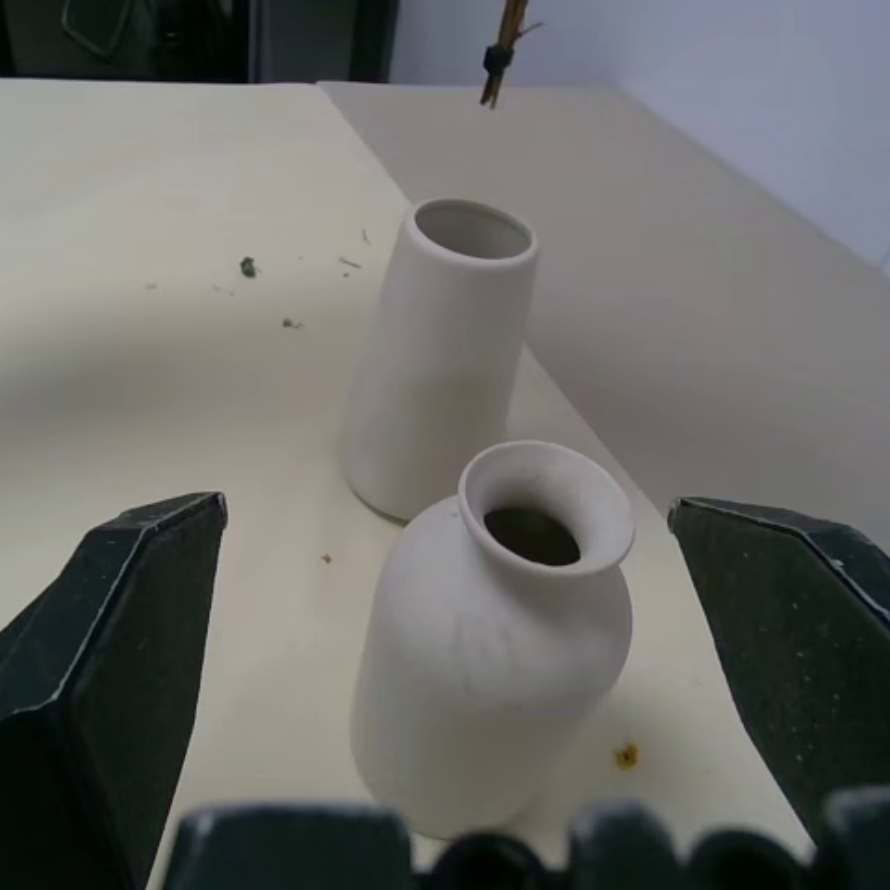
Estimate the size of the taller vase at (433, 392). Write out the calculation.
Physical size ≈ 14.4 cm
Opposite edges: (398, 515), (486, 207)
Size in the image = √((486 - 398)² + (515 - 207)²) = 320 px
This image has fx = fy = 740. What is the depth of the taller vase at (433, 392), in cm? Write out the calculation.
Depth = focal length · physical size / size in the image = 740 · 14.4 / 320 = 33.3 cm
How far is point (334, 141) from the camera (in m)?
0.680
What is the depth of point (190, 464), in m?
0.362
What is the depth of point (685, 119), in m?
0.793
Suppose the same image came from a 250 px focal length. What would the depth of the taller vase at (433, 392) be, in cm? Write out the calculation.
Depth = focal length · physical size / size in the image = 250 · 14.4 / 320 = 11.2 cm
